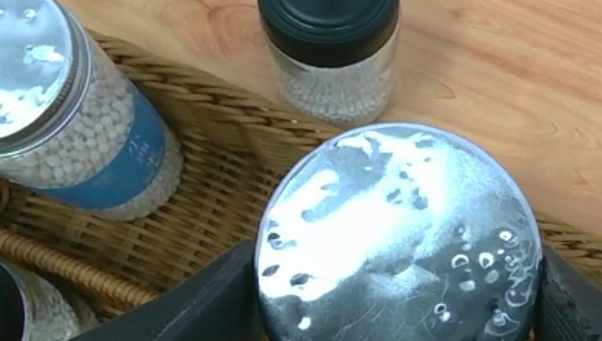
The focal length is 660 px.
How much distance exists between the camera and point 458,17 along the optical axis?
0.391 metres

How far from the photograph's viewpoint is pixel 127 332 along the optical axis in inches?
3.92

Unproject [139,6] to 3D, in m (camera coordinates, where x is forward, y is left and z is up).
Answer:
(0.409, 0.091, 0.095)

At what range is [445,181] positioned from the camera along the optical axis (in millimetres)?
126

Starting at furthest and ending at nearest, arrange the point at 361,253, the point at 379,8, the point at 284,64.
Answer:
the point at 284,64
the point at 379,8
the point at 361,253

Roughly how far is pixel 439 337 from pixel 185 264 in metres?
0.250

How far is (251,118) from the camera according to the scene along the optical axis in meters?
0.319

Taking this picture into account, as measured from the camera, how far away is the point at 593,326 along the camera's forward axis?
89 mm

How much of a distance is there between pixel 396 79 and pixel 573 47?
110 millimetres

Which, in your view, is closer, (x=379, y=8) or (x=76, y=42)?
(x=76, y=42)

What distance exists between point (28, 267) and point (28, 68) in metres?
0.126

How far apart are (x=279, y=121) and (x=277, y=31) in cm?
5.0

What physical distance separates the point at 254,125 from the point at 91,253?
11.4 centimetres

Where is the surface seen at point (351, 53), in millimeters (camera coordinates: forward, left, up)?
(284, -23, 50)

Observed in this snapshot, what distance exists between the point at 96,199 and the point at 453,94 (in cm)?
19.7

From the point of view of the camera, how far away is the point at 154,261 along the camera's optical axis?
35.6cm

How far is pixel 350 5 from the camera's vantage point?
275mm

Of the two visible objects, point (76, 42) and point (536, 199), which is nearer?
point (76, 42)

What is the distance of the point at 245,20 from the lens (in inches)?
15.78

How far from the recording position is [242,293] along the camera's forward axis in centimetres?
13.1

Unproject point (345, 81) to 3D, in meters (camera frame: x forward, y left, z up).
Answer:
(0.308, -0.022, 0.041)

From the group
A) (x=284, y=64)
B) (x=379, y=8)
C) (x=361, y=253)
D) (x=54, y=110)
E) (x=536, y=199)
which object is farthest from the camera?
(x=536, y=199)
